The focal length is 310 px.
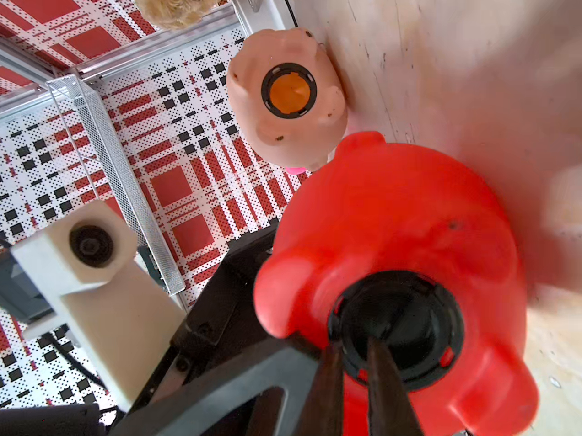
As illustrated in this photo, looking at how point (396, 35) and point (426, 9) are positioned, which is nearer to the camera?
point (426, 9)

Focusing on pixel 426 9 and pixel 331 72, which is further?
pixel 331 72

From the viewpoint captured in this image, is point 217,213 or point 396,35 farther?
point 217,213

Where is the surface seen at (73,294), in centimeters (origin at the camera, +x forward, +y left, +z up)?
(15.6, 9.0, -2.9)

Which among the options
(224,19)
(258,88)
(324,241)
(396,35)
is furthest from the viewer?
(224,19)

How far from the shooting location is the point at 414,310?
92 mm

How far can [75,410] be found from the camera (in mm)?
201

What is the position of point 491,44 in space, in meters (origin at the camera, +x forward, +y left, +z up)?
(0.086, -0.065, 0.053)

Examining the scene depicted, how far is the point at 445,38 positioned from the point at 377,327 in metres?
0.103

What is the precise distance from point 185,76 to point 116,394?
75.4cm

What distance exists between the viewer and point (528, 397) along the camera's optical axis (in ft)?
0.289

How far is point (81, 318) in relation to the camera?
15.6 centimetres

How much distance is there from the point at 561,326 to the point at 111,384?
195 mm

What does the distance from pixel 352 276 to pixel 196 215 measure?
721 millimetres

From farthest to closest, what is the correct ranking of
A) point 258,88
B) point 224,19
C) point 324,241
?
point 224,19
point 258,88
point 324,241

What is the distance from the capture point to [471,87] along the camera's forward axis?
105 mm

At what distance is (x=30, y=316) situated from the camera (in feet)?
0.532

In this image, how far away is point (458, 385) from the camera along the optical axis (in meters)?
0.099

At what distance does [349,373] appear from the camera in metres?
0.102

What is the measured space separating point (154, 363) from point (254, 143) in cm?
16.4

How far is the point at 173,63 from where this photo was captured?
78.2 cm

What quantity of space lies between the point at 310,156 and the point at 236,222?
0.515 metres

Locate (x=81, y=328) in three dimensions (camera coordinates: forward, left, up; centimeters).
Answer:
(15.5, 8.6, -4.3)
